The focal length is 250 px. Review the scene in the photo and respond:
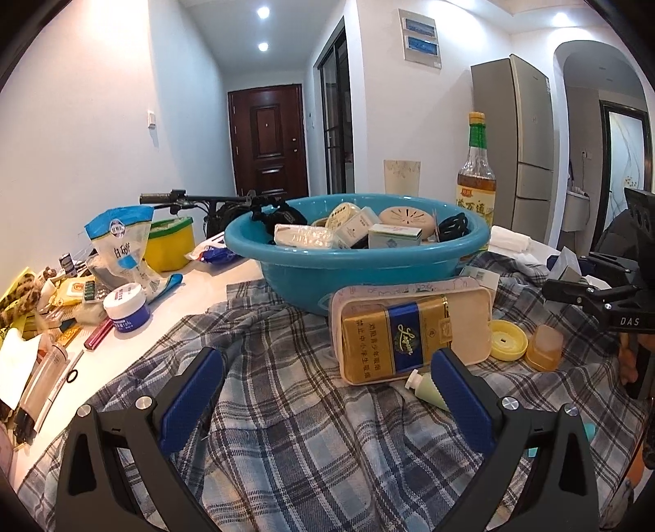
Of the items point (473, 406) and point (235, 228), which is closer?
point (473, 406)

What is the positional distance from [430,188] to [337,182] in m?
1.301

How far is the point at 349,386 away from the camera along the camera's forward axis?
0.194 meters

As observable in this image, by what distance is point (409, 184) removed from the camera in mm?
493

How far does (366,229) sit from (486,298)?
157 mm

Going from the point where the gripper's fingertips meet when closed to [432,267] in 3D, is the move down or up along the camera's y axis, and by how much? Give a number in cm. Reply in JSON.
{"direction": "up", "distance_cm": 4.3}

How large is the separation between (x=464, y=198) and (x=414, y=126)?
145.5cm

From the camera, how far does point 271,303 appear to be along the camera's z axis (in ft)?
1.038

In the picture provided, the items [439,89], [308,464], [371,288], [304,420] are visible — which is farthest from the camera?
[439,89]

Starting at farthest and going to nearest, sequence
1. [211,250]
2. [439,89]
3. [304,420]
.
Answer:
1. [439,89]
2. [211,250]
3. [304,420]

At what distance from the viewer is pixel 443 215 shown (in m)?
0.370

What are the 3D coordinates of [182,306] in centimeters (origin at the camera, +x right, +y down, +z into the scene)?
(-21.4, 4.4, 32.7)

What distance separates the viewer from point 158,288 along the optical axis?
33.6 cm

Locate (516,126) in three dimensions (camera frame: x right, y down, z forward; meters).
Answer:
(1.267, -1.003, 1.096)

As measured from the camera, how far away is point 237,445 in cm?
13.1

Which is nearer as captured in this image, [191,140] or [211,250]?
[211,250]

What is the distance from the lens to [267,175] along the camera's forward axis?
3816 millimetres

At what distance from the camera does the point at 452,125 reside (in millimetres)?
1464

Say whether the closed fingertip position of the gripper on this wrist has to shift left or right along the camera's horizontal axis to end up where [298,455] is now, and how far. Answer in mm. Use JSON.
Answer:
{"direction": "left", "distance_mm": 20}

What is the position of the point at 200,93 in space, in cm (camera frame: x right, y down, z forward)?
(-119.8, -173.4, 168.2)

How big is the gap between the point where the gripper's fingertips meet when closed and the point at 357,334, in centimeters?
5.7

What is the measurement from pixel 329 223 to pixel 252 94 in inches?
159.80

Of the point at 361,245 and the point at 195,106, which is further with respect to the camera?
the point at 195,106

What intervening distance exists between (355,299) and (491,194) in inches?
12.66

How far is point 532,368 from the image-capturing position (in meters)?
0.178

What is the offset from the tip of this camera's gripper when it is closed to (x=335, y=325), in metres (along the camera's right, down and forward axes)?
(0.007, 0.005, 0.073)

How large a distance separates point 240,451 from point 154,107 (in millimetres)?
1582
